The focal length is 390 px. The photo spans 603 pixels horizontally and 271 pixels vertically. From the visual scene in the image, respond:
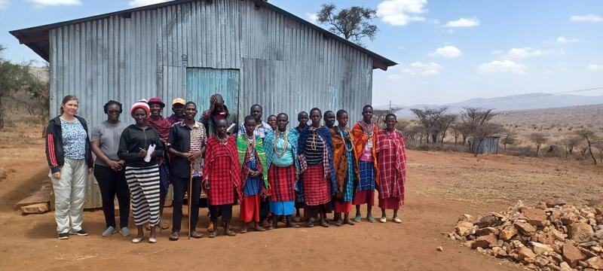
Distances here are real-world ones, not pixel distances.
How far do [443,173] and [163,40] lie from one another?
9.60 meters

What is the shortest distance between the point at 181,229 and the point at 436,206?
15.9 feet

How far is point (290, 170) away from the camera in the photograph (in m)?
5.28

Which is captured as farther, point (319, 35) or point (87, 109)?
point (319, 35)

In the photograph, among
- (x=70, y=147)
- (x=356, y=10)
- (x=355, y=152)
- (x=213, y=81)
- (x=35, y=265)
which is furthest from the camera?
(x=356, y=10)

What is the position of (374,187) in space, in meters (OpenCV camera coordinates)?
(1.10, 0.79, 5.83)

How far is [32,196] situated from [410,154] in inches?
606

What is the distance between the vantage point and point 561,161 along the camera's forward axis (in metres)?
17.1

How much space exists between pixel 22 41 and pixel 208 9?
9.52ft

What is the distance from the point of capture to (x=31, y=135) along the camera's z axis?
20453 millimetres

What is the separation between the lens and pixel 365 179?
227 inches

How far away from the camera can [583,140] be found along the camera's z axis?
20.1 meters

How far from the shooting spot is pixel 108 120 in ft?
15.5

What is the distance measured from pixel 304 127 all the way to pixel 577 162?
663 inches

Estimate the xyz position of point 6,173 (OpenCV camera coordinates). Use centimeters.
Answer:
(-725, 94, 950)

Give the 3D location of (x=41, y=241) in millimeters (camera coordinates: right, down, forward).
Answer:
(-3136, 1275, 4656)

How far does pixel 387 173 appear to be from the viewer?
5840 mm

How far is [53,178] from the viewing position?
4617mm

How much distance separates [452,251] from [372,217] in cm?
150

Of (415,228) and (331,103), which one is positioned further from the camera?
(331,103)

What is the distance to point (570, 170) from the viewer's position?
1425cm

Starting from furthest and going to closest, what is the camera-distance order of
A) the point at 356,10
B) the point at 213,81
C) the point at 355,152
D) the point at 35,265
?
the point at 356,10 → the point at 213,81 → the point at 355,152 → the point at 35,265

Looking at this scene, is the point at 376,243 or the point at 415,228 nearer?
the point at 376,243
